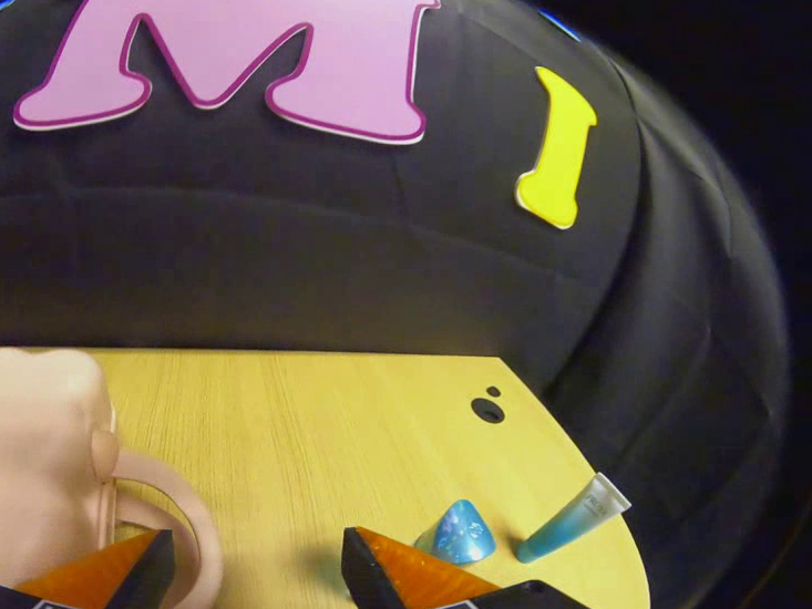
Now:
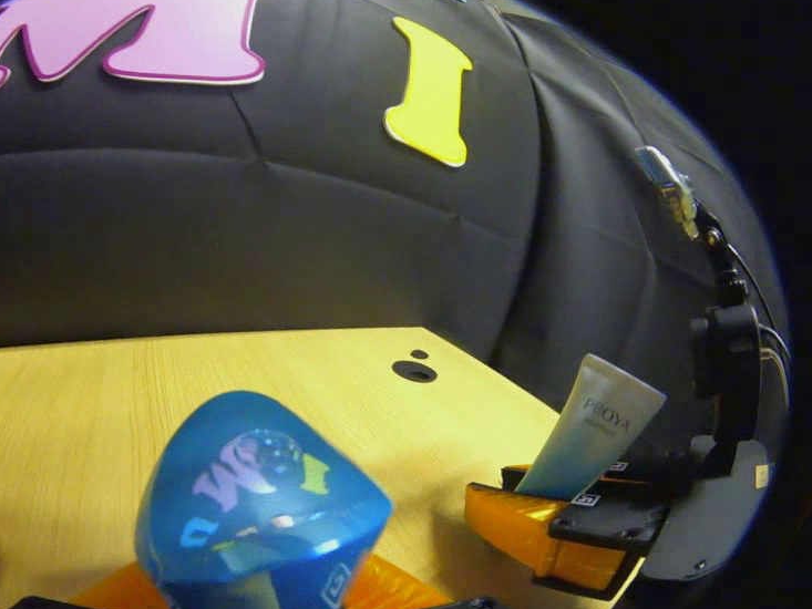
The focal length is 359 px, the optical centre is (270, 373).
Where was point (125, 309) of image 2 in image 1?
[261, 331]
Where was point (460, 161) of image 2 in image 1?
[569, 223]
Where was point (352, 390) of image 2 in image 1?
[438, 425]
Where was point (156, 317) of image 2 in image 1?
[287, 339]
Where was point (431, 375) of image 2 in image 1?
[500, 416]
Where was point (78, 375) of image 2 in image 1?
[218, 390]
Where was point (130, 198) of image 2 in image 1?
[284, 244]
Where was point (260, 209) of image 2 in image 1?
[396, 263]
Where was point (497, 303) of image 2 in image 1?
[567, 343]
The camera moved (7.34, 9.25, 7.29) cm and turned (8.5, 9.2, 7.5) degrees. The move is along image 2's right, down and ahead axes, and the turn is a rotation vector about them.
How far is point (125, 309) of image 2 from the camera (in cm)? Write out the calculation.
Match in image 1: (261, 331)
Lens distortion: too large to triangulate
Depth ≈ 36.7 cm
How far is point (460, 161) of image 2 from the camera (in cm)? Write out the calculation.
Match in image 1: (569, 223)
Lens distortion: too large to triangulate
Depth ≈ 35.3 cm
